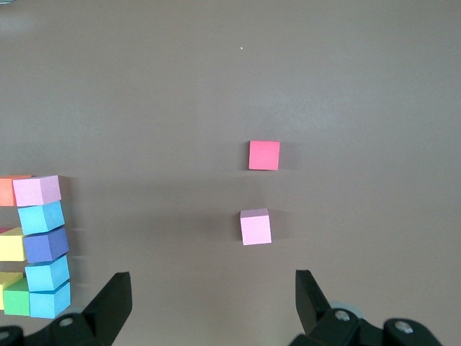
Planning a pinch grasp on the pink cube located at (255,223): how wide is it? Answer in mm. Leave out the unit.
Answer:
61
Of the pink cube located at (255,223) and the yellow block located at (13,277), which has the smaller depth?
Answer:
pink cube
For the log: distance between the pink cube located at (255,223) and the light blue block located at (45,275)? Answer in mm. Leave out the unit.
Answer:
493
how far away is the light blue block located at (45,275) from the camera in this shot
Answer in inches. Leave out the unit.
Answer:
24.8
